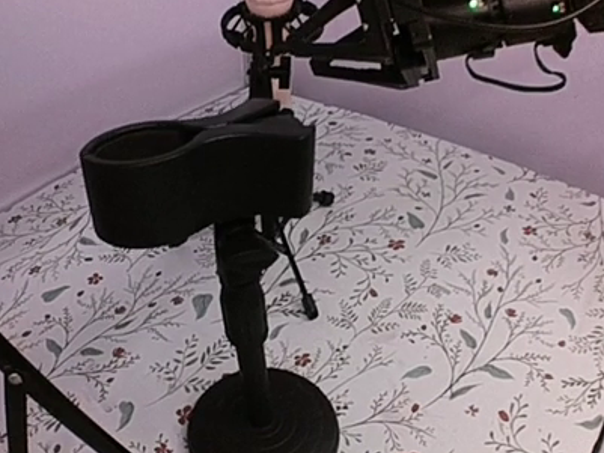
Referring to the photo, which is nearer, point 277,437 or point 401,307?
point 277,437

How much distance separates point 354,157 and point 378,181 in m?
0.07

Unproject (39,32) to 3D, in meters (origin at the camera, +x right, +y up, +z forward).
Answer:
(-0.350, 0.263, 0.595)

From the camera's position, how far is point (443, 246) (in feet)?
1.73

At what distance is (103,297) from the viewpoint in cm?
47.6

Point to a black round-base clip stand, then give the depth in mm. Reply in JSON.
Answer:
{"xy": [262, 432], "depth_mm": 332}

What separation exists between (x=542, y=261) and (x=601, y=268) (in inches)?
2.78

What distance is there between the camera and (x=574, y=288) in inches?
18.47

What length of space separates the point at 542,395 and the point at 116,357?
0.36 meters

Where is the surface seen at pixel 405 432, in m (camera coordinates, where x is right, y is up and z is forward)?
(0.076, -0.151, 0.350)

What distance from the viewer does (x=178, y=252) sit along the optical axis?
0.53 m

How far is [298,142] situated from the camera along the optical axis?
212mm

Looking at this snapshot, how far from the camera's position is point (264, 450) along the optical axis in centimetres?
32.1

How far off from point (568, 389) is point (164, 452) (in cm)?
32.4

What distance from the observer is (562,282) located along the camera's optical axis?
0.48 m

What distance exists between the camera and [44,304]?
0.47 m

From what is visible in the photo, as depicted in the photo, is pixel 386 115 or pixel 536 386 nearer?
pixel 536 386

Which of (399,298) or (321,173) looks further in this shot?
(321,173)
